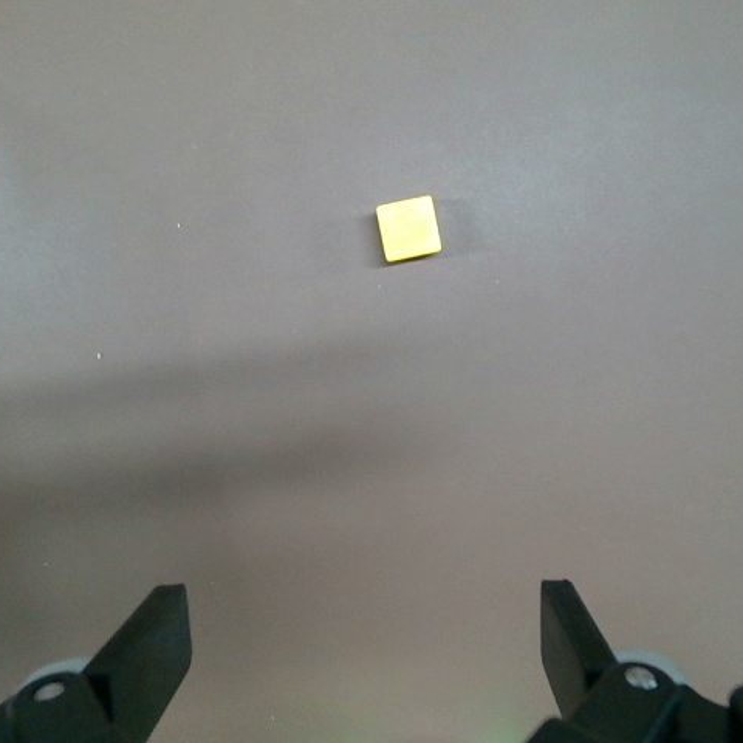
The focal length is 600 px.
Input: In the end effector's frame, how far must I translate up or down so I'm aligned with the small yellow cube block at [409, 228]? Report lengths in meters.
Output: up by 0.145 m
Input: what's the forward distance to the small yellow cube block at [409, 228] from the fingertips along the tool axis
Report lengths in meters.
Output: ~0.384 m
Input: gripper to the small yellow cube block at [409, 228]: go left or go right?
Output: right
